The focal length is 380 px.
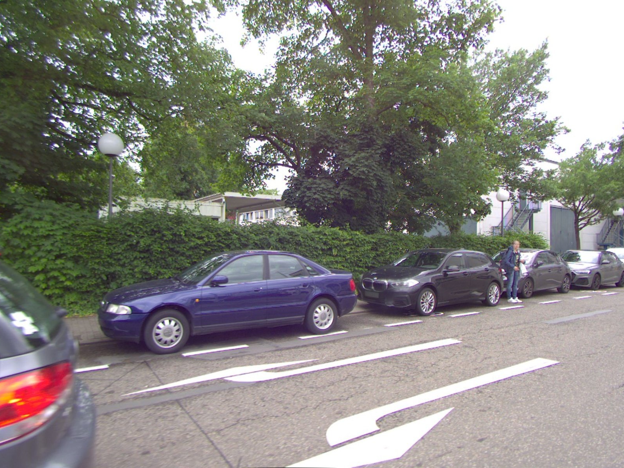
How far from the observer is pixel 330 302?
22.7 feet

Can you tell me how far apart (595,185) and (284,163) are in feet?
71.4

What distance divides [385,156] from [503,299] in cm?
551

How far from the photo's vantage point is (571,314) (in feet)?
27.8

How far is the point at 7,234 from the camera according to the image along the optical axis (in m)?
6.88

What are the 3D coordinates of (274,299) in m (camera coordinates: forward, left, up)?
(6.13, 0.60, -1.01)

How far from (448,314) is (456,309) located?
2.55ft

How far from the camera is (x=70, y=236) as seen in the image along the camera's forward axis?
7.61m

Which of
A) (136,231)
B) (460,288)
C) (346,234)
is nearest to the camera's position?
(136,231)

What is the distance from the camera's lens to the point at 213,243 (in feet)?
31.1

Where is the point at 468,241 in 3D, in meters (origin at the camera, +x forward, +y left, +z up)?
(15.63, -6.18, -0.29)

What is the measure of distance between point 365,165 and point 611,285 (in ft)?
35.7

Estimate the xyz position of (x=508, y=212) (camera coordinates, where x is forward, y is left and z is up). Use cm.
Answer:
(3125, -1548, 161)

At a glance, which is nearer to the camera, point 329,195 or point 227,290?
point 227,290

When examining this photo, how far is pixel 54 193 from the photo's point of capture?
1069 cm

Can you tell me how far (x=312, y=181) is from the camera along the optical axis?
12620mm

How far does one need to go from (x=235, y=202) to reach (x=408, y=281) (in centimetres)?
2766

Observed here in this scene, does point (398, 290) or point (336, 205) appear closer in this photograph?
point (398, 290)

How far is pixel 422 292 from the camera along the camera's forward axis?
8.71 m

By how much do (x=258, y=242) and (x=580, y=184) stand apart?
24676 millimetres

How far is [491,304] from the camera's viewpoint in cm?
999

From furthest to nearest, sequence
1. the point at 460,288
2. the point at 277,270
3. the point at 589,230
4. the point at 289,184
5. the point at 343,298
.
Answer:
the point at 589,230 > the point at 289,184 > the point at 460,288 > the point at 277,270 > the point at 343,298

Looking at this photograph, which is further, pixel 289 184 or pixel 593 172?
pixel 593 172
